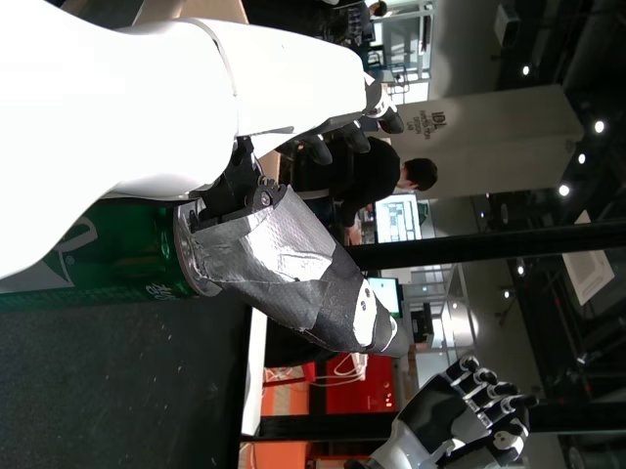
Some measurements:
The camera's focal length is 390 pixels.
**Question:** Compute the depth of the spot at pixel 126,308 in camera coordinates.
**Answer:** 297 mm.

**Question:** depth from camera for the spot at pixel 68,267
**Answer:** 139 mm.

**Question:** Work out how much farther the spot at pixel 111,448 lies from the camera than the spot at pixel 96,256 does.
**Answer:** 132 mm.

